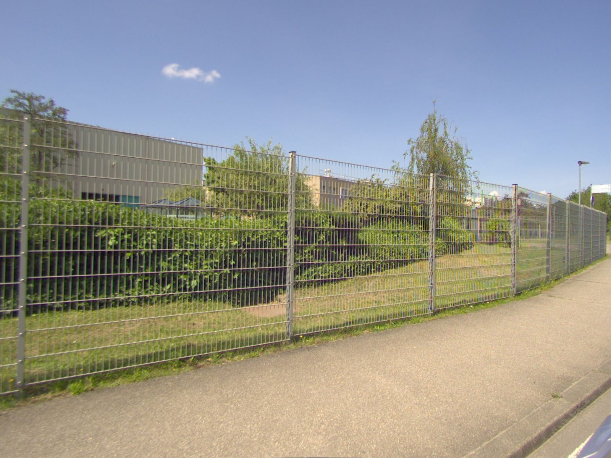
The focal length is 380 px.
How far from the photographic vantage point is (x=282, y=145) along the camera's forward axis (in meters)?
13.8

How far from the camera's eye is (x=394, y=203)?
1172 cm

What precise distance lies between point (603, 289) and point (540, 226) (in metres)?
1.87

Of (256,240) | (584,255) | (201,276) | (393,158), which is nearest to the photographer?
(201,276)

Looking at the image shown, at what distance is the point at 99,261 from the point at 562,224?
10.5 metres

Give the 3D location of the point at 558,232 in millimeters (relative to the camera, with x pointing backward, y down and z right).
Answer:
(-9201, 78, 6291)

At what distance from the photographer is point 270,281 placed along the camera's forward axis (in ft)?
22.1

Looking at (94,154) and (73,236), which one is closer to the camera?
(73,236)

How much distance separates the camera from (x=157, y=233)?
5770 millimetres

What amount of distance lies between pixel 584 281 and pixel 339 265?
6.25 metres

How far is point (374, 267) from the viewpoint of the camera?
824 centimetres

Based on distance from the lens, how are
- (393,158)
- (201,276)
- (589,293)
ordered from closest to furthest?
1. (201,276)
2. (589,293)
3. (393,158)

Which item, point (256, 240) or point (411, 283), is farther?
point (411, 283)

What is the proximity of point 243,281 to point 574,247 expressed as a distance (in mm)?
10052

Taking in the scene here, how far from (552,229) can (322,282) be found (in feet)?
19.1

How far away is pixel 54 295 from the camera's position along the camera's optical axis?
482cm

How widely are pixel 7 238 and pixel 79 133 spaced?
4487 cm

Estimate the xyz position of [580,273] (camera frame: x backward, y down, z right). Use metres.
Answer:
(-10.72, 1.23, 7.98)

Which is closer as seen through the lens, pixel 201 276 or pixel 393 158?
pixel 201 276

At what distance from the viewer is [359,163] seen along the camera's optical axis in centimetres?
482

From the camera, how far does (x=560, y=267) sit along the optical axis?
9485 millimetres

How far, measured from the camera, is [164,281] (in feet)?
19.2

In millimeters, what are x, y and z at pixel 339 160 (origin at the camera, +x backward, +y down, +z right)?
(-4676, -819, 429)
